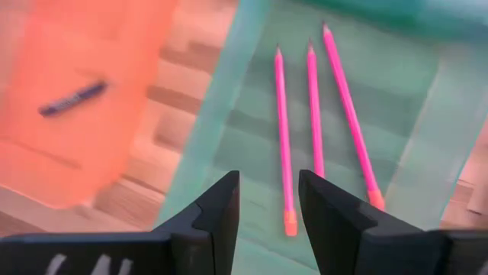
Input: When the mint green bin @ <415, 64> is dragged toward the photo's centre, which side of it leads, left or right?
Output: Left
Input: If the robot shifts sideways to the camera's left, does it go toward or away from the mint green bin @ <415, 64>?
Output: Away from
